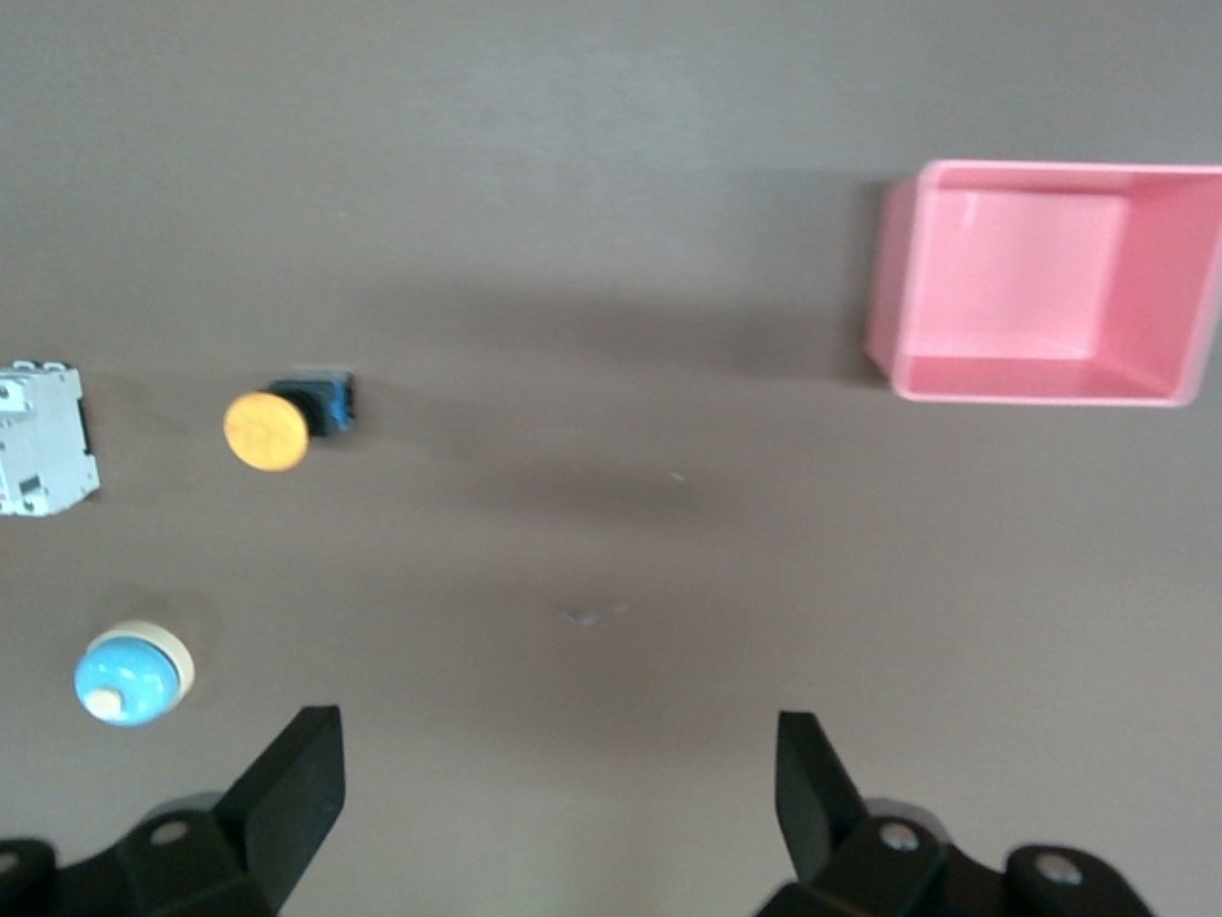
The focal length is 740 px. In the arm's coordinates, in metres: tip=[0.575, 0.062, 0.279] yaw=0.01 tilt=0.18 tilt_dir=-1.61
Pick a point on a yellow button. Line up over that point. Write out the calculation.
Yellow button: pixel (264, 425)
Where the gripper would land: (596, 423)
Gap right in the image ≈ -0.157 m
Gap up in the image ≈ 0.021 m
Image right, in the arm's axes = (cos(yaw), sin(yaw)) = (cos(0.01), sin(0.01)) = (1.000, 0.010)
Image up, in the arm's axes = (-sin(yaw), cos(yaw)) = (-0.010, 1.000)
Move = gap right × image right + gap up × image up = -0.157 × (1.000, 0.010) + 0.021 × (-0.010, 1.000) = (-0.157, 0.019) m
Target = tip + move = (0.575, 0.062) + (-0.157, 0.019) = (0.418, 0.081) m
Distance to move = √((-0.157)² + 0.019²) = 0.158 m
Lined up already (within 0.02 m)? 0.158 ≥ 0.02, so no
